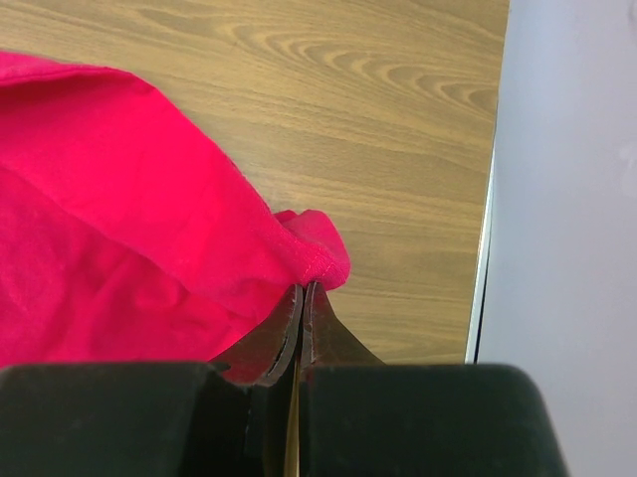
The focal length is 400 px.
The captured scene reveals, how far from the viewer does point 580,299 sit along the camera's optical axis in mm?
288

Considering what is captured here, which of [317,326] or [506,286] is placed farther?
[506,286]

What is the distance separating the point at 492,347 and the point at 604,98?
219 millimetres

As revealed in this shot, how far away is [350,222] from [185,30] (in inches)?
6.66

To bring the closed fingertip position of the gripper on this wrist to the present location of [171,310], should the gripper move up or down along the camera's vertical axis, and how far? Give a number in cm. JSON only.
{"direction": "down", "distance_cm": 2.3}

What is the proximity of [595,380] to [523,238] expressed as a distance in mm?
121

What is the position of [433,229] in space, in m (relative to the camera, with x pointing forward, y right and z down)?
(0.318, 0.091, -0.010)

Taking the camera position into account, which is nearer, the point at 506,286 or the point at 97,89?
the point at 97,89

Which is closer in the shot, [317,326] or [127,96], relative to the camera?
[317,326]

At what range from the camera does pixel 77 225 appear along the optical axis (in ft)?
0.726

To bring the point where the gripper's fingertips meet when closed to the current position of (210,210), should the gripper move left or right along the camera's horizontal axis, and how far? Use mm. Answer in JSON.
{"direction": "left", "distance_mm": 59}

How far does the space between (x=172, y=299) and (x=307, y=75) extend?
0.583 feet

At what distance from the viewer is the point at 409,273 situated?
0.312 m

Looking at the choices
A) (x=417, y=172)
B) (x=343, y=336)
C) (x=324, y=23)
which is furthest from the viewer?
(x=417, y=172)

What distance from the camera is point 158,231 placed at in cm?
22.8

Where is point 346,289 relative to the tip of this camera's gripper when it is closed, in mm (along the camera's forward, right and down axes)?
(144, 25, 17)

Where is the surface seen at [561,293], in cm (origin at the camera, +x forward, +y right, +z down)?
(30.3, 18.8, 4.1)

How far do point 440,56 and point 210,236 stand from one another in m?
0.234

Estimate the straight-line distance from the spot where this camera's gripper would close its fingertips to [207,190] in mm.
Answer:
117

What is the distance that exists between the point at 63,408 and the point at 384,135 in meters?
0.293

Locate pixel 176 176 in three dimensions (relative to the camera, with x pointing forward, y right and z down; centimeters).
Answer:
(23.5, -8.6, -3.9)

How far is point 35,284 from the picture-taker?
0.706 ft

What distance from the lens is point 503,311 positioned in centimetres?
34.6

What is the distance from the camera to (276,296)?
200 millimetres

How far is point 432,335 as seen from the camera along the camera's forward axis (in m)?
0.321

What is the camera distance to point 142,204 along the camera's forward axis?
228 millimetres

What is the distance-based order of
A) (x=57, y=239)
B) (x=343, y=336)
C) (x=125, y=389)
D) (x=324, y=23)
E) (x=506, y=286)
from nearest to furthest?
(x=125, y=389), (x=343, y=336), (x=57, y=239), (x=324, y=23), (x=506, y=286)
